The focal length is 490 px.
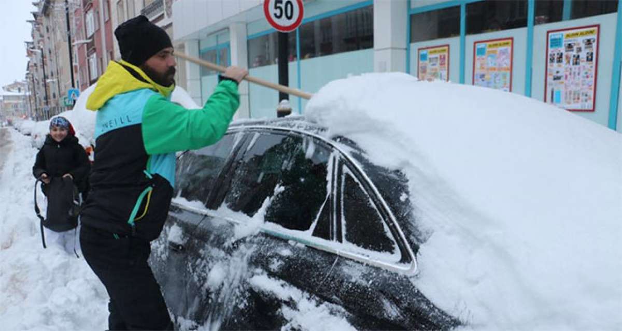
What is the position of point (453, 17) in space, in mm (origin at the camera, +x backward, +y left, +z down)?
(-7570, -2207, -2291)

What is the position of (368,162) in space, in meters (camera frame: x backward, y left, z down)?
(-1.92, -0.23, -0.01)

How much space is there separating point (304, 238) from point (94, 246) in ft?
3.41

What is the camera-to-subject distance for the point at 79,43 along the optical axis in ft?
129

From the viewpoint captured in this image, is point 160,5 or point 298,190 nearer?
point 298,190

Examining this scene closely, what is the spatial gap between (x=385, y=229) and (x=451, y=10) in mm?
6680

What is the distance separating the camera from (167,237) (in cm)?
297

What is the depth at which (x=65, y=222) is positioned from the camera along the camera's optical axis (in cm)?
508

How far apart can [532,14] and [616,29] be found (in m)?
1.14

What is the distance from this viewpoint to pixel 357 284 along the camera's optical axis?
1.73 m

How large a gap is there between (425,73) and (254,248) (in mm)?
6575

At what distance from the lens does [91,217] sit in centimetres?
231

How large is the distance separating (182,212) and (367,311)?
167 centimetres

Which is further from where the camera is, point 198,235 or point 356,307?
point 198,235

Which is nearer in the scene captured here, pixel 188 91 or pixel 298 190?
pixel 298 190

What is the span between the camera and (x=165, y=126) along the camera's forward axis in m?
2.17

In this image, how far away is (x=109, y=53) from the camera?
96.2ft

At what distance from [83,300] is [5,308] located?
1.94 ft

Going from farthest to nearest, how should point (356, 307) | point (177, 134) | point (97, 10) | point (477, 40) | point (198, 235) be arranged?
1. point (97, 10)
2. point (477, 40)
3. point (198, 235)
4. point (177, 134)
5. point (356, 307)

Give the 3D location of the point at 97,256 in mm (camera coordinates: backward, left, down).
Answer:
(-2316, 1011, 431)

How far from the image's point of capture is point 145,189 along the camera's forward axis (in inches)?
89.5

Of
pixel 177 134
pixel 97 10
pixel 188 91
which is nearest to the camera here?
pixel 177 134

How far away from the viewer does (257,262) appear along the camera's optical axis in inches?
85.1
